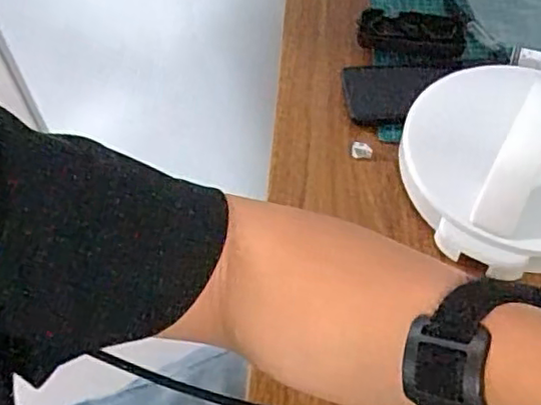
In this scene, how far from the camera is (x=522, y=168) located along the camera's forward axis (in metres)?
0.480

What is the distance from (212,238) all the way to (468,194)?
0.739ft

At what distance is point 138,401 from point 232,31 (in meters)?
0.504

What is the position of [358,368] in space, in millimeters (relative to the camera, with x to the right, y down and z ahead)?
(38, 70, 274)

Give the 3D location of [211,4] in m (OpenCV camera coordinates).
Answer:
(-0.076, -0.262, 0.844)

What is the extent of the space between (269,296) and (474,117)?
0.289 metres

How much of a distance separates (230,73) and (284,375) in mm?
669

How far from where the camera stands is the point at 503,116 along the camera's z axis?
501 mm

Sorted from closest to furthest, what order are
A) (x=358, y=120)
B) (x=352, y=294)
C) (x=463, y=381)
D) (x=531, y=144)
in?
(x=463, y=381), (x=352, y=294), (x=531, y=144), (x=358, y=120)

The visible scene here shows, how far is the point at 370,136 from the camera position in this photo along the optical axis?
56.7 centimetres

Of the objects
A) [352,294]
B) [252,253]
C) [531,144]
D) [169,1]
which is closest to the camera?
[352,294]

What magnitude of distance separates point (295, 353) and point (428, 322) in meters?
0.067

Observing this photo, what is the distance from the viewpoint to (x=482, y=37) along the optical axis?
0.645 meters

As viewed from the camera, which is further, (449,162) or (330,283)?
(449,162)

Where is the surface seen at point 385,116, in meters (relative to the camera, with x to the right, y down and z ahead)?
(0.104, -0.079, 0.571)

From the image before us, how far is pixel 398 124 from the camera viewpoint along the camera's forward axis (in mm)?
562

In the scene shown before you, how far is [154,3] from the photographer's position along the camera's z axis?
0.837 m

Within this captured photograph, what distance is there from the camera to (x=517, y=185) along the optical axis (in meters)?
0.475

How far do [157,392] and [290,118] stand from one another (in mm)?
265

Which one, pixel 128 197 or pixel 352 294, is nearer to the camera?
pixel 352 294

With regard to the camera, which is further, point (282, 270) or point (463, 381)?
point (282, 270)

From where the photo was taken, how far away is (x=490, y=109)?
0.509 metres

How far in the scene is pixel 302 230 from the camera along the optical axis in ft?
1.017
